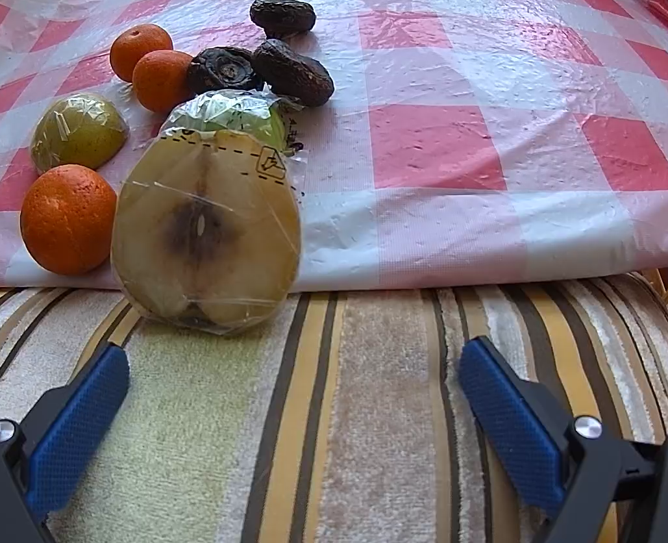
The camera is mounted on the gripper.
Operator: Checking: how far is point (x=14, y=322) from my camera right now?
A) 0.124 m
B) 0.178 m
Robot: A)
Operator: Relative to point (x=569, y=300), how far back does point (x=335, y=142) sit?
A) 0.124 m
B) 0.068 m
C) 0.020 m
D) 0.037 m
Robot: D)
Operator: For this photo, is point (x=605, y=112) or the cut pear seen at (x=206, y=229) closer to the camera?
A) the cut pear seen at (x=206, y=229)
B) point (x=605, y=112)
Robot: A)
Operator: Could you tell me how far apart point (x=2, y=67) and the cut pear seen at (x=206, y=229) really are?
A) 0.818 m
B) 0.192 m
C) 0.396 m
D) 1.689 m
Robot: C)
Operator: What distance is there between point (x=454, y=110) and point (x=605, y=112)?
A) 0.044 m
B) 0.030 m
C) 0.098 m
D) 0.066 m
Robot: C)
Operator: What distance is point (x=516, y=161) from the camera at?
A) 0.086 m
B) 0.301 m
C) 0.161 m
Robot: C)
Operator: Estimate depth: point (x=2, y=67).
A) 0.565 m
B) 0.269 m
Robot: B)
